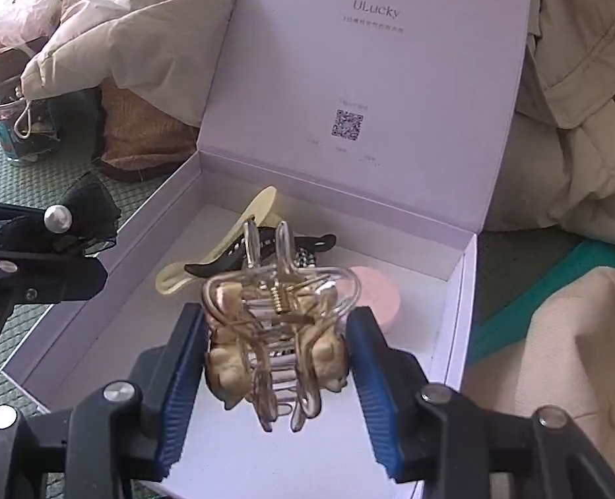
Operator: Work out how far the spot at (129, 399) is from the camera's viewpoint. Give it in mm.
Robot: Looks like 76 mm.
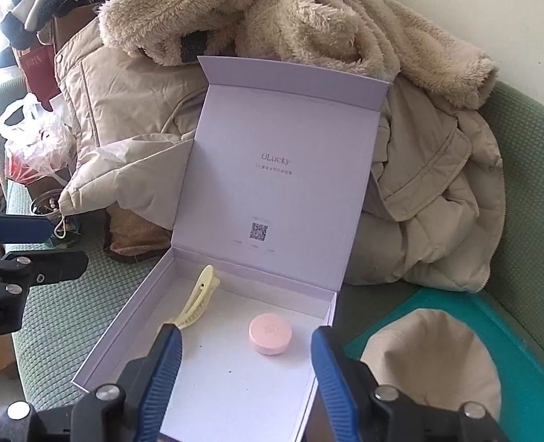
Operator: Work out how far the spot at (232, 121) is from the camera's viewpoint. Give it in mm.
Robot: Looks like 389 mm.
